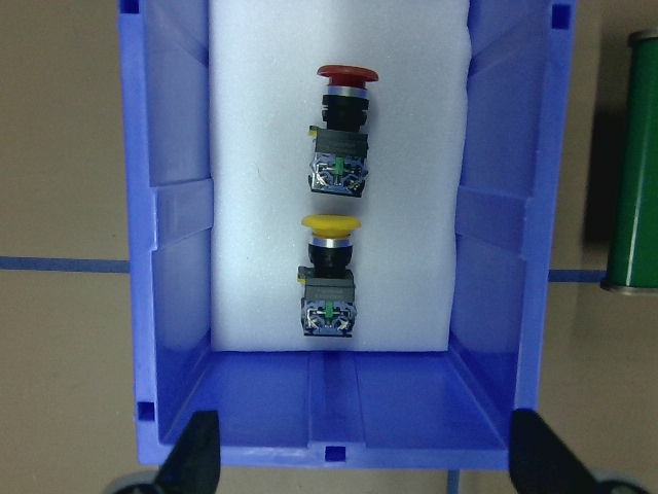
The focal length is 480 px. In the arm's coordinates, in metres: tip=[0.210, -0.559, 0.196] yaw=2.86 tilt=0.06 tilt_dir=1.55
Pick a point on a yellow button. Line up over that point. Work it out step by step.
Yellow button: at (329, 278)
Going straight down, the gripper lands at: (347, 299)
Offset right in the picture ≈ -0.011 m
Offset up in the picture ≈ 0.013 m
Picture right, in the arm's axes = (cos(yaw), sin(yaw)) = (cos(2.86), sin(2.86)) = (-0.961, 0.278)
Picture up, in the arm's axes = (-sin(yaw), cos(yaw)) = (-0.278, -0.961)
Move = offset right × picture right + offset up × picture up = -0.011 × (-0.961, 0.278) + 0.013 × (-0.278, -0.961) = (0.007, -0.016) m
Target = tip + move = (0.210, -0.559) + (0.007, -0.016) = (0.217, -0.575) m
Distance to move = √(0.007² + (-0.016)²) = 0.017 m
Lined up before moving (within 0.02 m)? 0.017 < 0.02, so yes
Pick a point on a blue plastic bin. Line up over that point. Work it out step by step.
Blue plastic bin: at (170, 207)
Going straight down, the gripper lands at: (347, 299)
Offset right in the picture ≈ -0.096 m
Offset up in the picture ≈ 0.064 m
Picture right, in the arm's axes = (cos(yaw), sin(yaw)) = (cos(2.86), sin(2.86)) = (-0.961, 0.278)
Picture up, in the arm's axes = (-sin(yaw), cos(yaw)) = (-0.278, -0.961)
Move = offset right × picture right + offset up × picture up = -0.096 × (-0.961, 0.278) + 0.064 × (-0.278, -0.961) = (0.074, -0.088) m
Target = tip + move = (0.210, -0.559) + (0.074, -0.088) = (0.284, -0.647) m
Distance to move = √(0.074² + (-0.088)²) = 0.115 m
Lined up before moving (within 0.02 m)? 0.115 ≥ 0.02, so no
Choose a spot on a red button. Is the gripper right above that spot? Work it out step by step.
Red button: at (339, 130)
Going straight down, the gripper lands at: (347, 299)
Offset right in the picture ≈ -0.004 m
Offset up in the picture ≈ 0.107 m
Picture right, in the arm's axes = (cos(yaw), sin(yaw)) = (cos(2.86), sin(2.86)) = (-0.961, 0.278)
Picture up, in the arm's axes = (-sin(yaw), cos(yaw)) = (-0.278, -0.961)
Move = offset right × picture right + offset up × picture up = -0.004 × (-0.961, 0.278) + 0.107 × (-0.278, -0.961) = (-0.026, -0.104) m
Target = tip + move = (0.210, -0.559) + (-0.026, -0.104) = (0.184, -0.663) m
Distance to move = √((-0.026)² + (-0.104)²) = 0.107 m
Lined up (within 0.02 m)? 0.107 ≥ 0.02, so no
